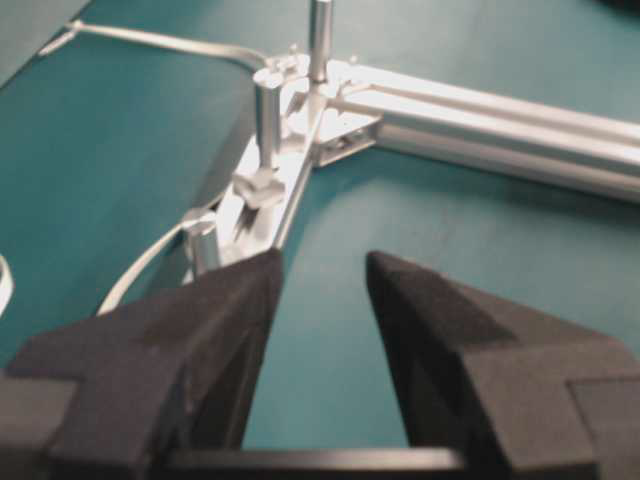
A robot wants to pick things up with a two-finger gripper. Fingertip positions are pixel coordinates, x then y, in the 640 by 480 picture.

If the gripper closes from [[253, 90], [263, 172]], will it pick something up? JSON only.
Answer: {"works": true}

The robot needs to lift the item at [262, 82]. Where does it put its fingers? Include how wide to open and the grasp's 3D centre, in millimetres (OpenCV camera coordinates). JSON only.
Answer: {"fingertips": [[231, 143], [307, 138]], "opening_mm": 34, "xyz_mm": [-18, -43, 284]}

